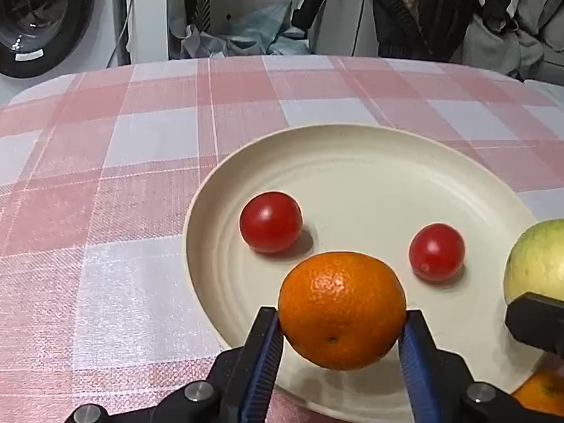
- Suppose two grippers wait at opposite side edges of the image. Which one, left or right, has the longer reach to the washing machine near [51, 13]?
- right
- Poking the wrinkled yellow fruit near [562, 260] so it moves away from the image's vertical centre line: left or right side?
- left
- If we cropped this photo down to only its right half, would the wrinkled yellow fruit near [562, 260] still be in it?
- yes
